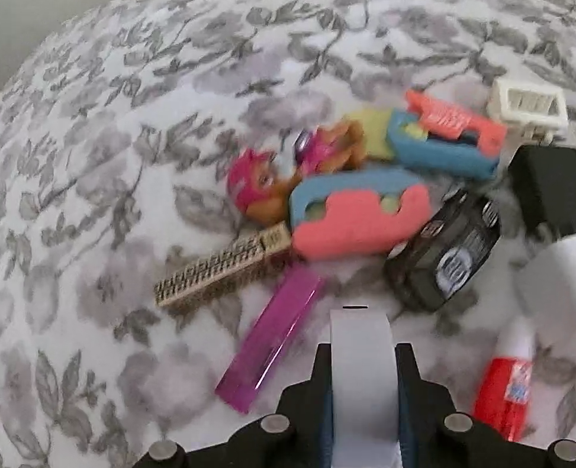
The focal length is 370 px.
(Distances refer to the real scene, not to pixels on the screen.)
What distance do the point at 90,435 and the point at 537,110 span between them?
1.153 feet

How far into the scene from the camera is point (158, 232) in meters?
0.229

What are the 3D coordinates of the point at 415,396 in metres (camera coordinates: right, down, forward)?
(0.032, 0.042, 0.084)

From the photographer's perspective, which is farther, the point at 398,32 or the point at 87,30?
the point at 87,30

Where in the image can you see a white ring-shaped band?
(362, 400)

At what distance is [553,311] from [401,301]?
77 mm

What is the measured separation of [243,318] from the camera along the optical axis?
0.622 ft

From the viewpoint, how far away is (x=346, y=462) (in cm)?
9.8

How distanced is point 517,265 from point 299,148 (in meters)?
0.138

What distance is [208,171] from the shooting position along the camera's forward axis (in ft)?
0.796

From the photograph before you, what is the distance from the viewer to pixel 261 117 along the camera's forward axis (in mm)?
256

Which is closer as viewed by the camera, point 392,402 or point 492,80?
point 392,402

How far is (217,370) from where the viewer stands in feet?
0.589

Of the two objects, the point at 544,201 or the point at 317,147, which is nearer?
the point at 544,201

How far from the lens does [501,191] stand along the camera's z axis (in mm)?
190

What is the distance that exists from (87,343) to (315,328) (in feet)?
0.498

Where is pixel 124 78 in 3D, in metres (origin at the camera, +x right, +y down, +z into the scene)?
(-0.185, -0.168, 0.342)

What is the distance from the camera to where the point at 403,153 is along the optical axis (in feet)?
0.658
